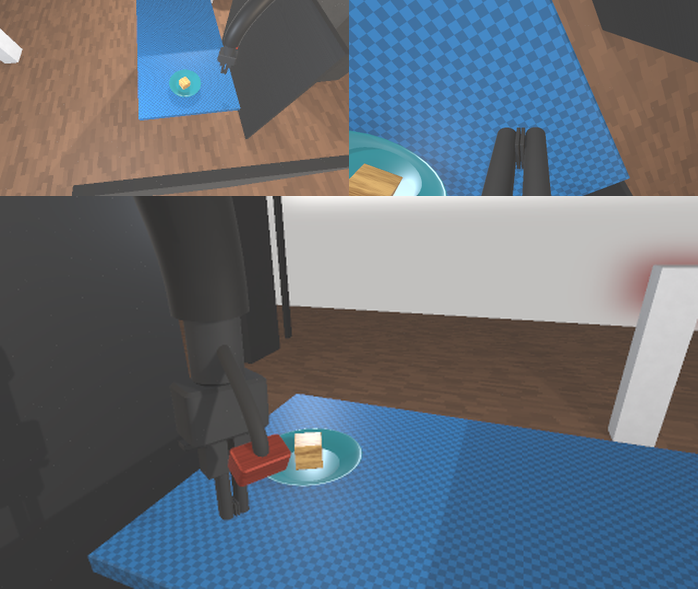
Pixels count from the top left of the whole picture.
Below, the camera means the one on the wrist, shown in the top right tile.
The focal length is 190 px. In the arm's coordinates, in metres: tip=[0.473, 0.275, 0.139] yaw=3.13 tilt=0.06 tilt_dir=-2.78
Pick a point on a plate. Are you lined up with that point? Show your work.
Plate: at (413, 189)
Where the gripper would land: (522, 93)
Error right in the image ≈ -0.146 m
Error up in the image ≈ -0.130 m
Image right, in the arm's axes = (cos(yaw), sin(yaw)) = (cos(3.13), sin(3.13)) = (-1.000, 0.012)
Image up, in the arm's axes = (-sin(yaw), cos(yaw)) = (-0.012, -1.000)
Move = error right * image right + error up * image up = -0.146 * (-1.000, 0.012) + (-0.130) * (-0.012, -1.000) = (0.148, 0.128) m
New position = tip + move = (0.473, 0.275) + (0.148, 0.128) = (0.621, 0.403) m
Length of the move = sqrt(0.148^2 + 0.128^2) = 0.196 m
Lined up (within 0.02 m)? 0.196 >= 0.02, so no
